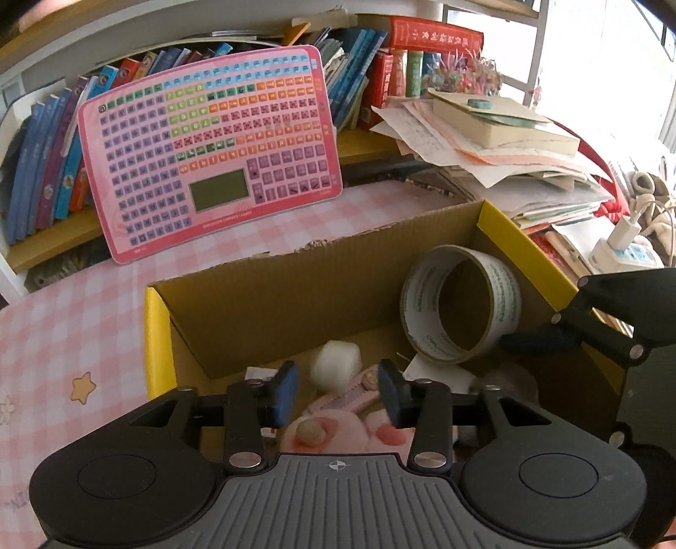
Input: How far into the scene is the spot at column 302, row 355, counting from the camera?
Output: Approx. 26.0 cm
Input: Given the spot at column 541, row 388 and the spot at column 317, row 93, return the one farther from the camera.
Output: The spot at column 317, row 93
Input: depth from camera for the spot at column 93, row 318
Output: Approx. 28.0 cm
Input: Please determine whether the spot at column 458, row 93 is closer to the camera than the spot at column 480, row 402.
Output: No
